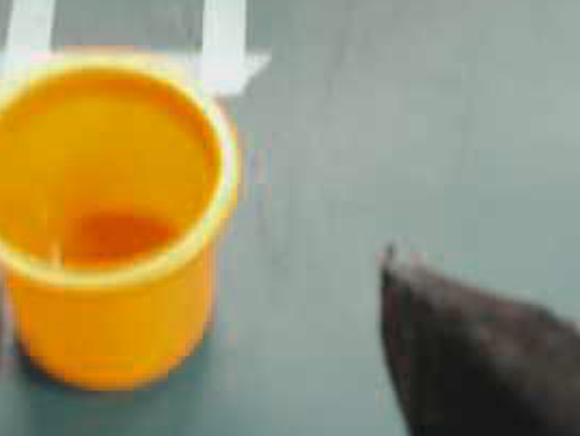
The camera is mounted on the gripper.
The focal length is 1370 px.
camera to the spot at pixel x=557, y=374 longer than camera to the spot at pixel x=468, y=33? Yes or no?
no

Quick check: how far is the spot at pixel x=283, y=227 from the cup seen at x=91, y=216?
about 46 mm

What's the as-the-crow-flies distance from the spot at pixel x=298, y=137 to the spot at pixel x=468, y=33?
about 60 mm

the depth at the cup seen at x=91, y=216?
about 306 mm

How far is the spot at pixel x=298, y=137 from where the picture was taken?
about 342 mm

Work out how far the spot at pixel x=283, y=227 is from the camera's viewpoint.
about 323 mm

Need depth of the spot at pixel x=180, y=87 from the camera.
about 265 mm

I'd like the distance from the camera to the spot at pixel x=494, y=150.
about 342 mm

